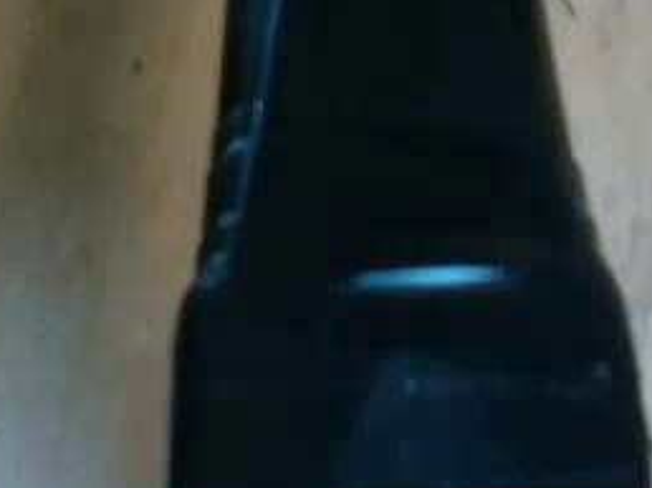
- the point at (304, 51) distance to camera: 3.8 inches.
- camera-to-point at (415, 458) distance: 3.1 inches.
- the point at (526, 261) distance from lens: 3.4 inches.
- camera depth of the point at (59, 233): 10.7 inches.
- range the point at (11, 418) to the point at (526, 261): 7.3 inches.
